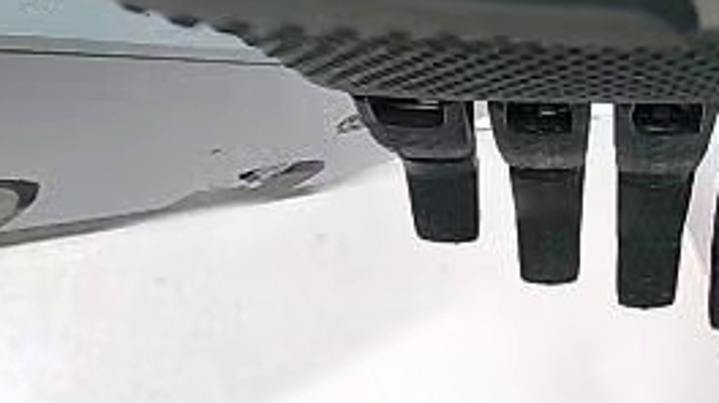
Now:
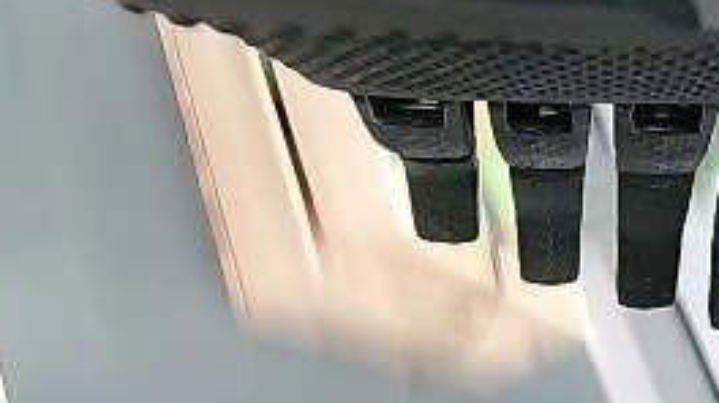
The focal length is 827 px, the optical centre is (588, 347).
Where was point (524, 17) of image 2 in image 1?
on the gripper
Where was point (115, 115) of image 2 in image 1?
out of view
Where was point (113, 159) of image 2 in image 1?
out of view
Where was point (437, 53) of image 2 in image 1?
on the gripper
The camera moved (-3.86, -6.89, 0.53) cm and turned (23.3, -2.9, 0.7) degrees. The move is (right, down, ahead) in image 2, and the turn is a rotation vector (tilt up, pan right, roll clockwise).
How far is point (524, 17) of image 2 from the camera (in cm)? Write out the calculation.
Same point in image 1: it moves with the camera, so can't triangulate
Depth ≈ 6.2 cm
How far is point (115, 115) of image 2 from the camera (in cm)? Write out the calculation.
Same point in image 1: out of view, so can't triangulate
Depth ≈ 49.5 cm
